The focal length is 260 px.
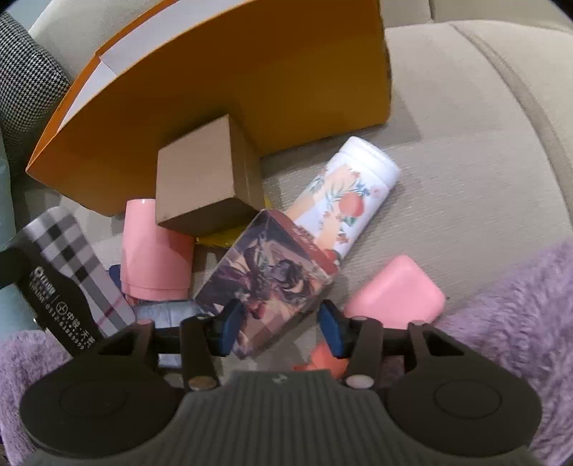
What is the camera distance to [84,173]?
0.565ft

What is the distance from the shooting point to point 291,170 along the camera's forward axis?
204 mm

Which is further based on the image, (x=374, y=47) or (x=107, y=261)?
(x=107, y=261)

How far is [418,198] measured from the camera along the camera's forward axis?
168 millimetres

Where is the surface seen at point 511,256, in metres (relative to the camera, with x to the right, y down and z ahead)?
(0.154, 0.009, 0.134)

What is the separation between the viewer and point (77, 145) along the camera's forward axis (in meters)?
0.142

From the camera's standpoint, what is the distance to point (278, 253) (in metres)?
0.149

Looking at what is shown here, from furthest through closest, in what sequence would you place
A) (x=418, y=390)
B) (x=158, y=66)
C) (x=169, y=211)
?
(x=169, y=211) → (x=158, y=66) → (x=418, y=390)

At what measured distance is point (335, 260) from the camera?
160mm

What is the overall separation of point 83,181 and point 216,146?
14.1 centimetres

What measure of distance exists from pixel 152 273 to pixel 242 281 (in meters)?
0.069

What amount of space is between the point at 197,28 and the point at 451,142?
191mm

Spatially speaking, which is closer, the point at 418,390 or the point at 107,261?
the point at 418,390

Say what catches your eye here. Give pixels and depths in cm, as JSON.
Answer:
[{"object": "illustrated box", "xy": [265, 283], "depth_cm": 15.0}, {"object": "pink case", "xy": [394, 290], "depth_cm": 12.8}, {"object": "pink cup", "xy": [154, 251], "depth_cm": 17.1}, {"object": "brown cardboard cube", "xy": [207, 179], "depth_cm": 14.6}, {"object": "floral white cylinder", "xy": [343, 193], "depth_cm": 16.2}]

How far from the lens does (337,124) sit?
0.180 m

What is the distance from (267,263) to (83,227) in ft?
1.008

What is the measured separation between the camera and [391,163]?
15.8cm

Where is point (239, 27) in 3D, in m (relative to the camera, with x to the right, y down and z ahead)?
(-0.023, -0.107, 0.099)
